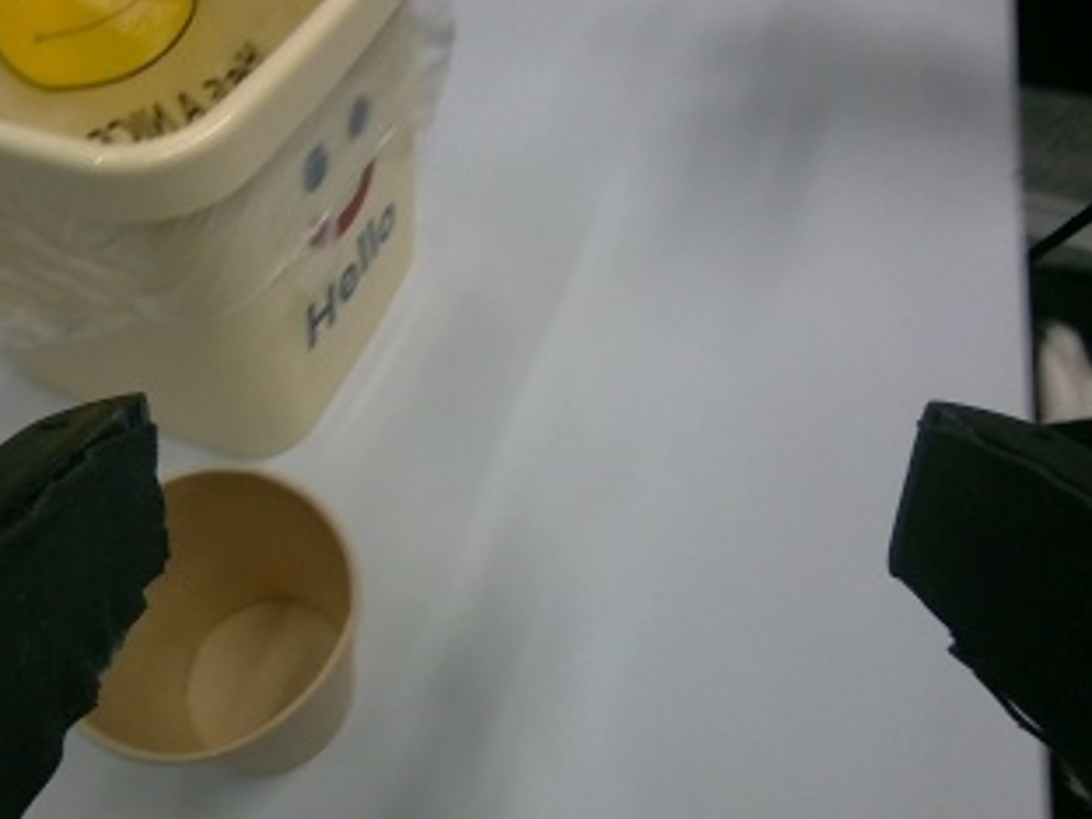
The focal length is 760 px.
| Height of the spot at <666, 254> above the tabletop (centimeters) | 0.0 |
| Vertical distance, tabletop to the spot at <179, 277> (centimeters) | 10.9 |
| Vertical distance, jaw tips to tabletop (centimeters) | 15.9 |
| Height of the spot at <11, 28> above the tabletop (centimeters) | 10.0 |
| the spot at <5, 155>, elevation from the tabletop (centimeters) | 14.5 |
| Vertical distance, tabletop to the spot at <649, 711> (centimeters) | 0.0 |
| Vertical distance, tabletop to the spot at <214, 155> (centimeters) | 14.3 |
